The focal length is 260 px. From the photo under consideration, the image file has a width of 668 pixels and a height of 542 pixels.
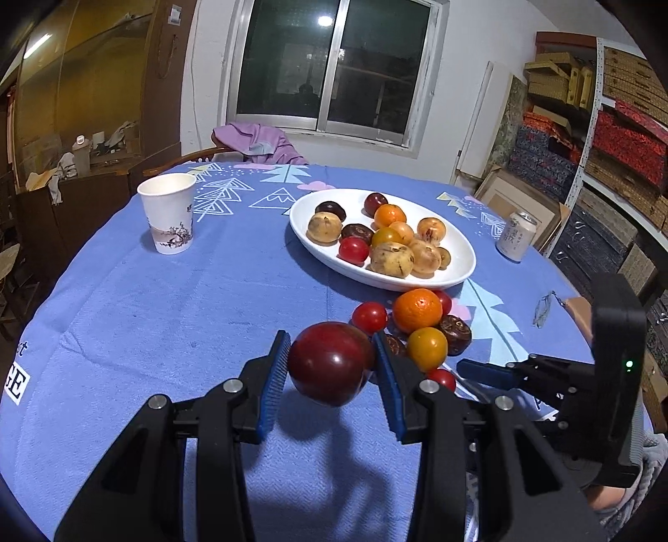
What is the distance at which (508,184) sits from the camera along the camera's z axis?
1202mm

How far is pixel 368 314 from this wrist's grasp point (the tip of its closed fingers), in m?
0.09

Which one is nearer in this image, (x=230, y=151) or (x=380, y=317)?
(x=380, y=317)

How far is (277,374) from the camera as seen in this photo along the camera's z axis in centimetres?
9.3

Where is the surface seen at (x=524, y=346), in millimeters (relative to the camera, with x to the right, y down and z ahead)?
(234, 86, 235)

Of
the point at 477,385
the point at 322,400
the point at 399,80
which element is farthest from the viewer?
the point at 399,80

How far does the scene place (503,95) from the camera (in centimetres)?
103.6

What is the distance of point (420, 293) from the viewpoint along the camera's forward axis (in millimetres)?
219

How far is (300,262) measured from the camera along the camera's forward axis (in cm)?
29.6

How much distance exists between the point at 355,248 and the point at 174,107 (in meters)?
1.35

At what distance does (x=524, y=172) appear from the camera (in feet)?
3.90

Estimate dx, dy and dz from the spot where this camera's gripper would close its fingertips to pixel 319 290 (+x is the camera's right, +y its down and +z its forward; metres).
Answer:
(-0.010, -0.019, 0.132)

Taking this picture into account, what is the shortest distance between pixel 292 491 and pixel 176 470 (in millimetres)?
100

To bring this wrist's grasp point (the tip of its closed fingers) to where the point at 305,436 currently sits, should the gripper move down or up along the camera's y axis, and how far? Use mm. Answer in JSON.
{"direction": "down", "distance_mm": 73}

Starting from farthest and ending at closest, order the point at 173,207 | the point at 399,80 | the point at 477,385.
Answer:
the point at 399,80 → the point at 173,207 → the point at 477,385

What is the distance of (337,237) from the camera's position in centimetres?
31.3

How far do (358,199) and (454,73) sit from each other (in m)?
1.39

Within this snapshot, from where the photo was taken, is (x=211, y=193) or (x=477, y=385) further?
(x=211, y=193)

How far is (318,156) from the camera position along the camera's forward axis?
1.35 meters

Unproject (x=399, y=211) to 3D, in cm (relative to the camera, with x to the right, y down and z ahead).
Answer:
(10.1, -9.2, 35.5)

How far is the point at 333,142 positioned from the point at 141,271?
4.354 feet

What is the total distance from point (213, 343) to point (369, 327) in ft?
0.43

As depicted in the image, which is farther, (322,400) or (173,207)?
(173,207)

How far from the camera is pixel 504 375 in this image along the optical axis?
15.7 centimetres

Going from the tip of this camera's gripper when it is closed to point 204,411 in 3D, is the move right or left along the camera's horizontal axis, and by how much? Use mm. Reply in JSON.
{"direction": "left", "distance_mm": 37}

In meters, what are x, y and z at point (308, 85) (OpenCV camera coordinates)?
(-0.125, -1.093, 1.179)

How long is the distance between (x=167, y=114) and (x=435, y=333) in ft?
4.64
